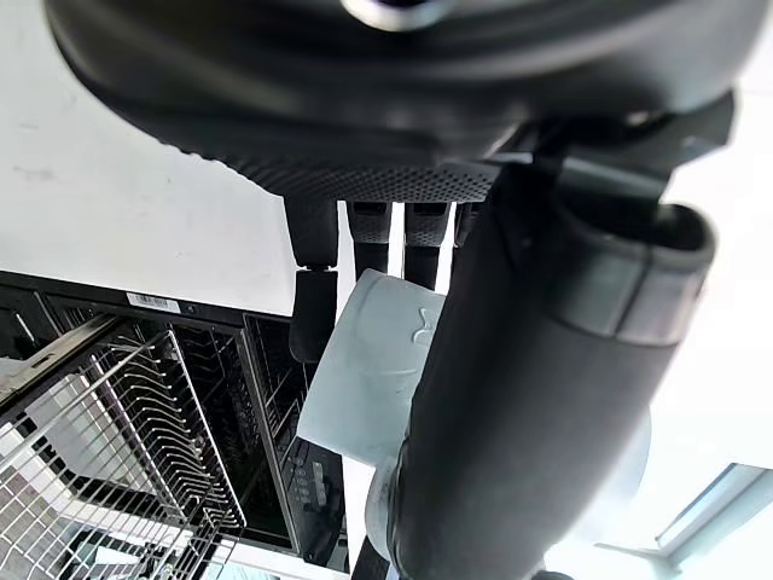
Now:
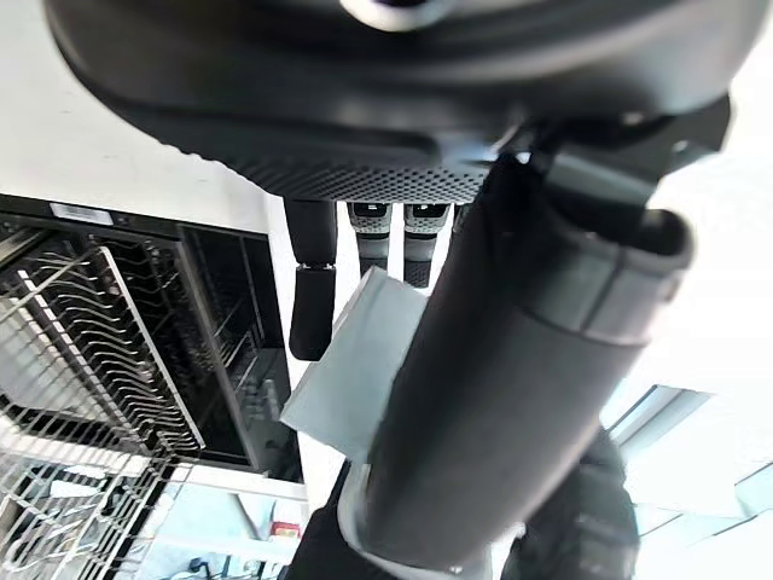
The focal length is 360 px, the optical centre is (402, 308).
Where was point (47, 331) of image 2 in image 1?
[111, 409]
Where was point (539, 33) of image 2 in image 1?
on the gripper
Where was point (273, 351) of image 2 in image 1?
hidden
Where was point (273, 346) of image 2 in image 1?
hidden
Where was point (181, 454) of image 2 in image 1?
[224, 532]
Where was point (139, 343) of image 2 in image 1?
[194, 421]
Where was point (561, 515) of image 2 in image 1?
out of view
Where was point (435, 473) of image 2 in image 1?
on the gripper
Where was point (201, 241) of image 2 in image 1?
[263, 328]
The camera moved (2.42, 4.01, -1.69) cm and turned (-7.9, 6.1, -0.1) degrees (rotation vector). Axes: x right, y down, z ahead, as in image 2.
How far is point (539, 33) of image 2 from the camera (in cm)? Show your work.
Same point in image 1: it moves with the camera, so can't triangulate
Depth by eye: about 3.6 cm
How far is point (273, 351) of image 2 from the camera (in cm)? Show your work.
Same point in image 1: hidden, so can't triangulate
Depth by eye: about 46.7 cm
